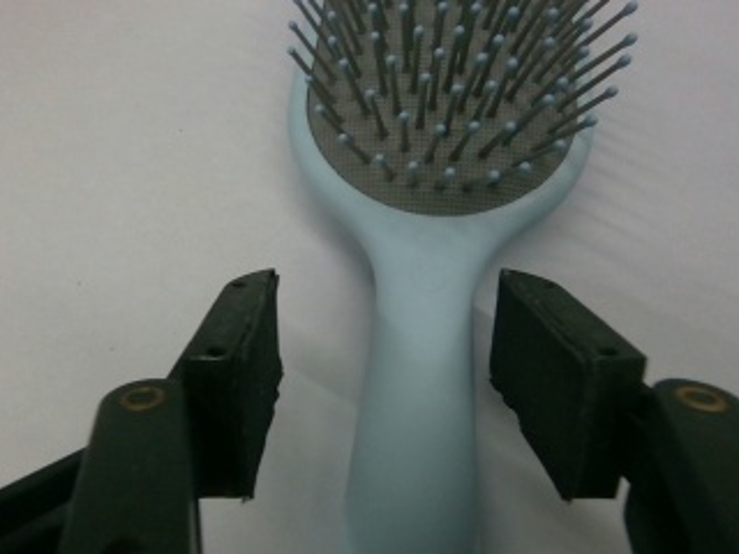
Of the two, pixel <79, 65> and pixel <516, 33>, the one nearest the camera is pixel <516, 33>.
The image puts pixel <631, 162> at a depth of 13.4 centimetres.
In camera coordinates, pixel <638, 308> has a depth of 12.2 centimetres.
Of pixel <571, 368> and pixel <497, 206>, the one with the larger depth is pixel <497, 206>.
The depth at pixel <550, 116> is 10.2 centimetres.
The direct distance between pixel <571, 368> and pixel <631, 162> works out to 8.8 centimetres.
